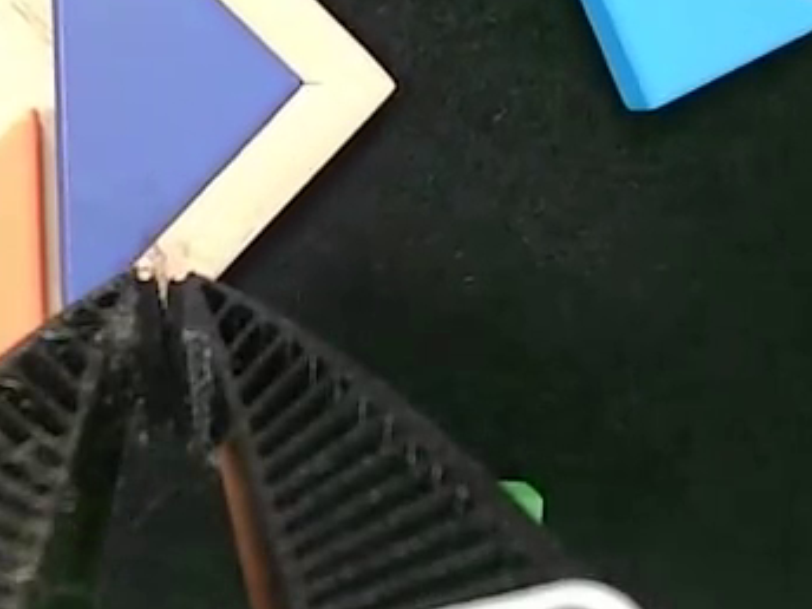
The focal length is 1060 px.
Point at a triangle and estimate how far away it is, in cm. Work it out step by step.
Location: (171, 83)
Edge pixels: (57, 74), (288, 68)
Size in the image = √((288 − 57)² + (74 − 68)²) = 231 px
Real size ≈ 3.2 cm
Depth = focal length × real size ÷ size in the image = 1060 × 3.2 ÷ 231 = 14.7 cm
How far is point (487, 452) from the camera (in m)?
0.161
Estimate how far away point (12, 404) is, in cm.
10.5
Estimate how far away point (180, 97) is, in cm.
14.8
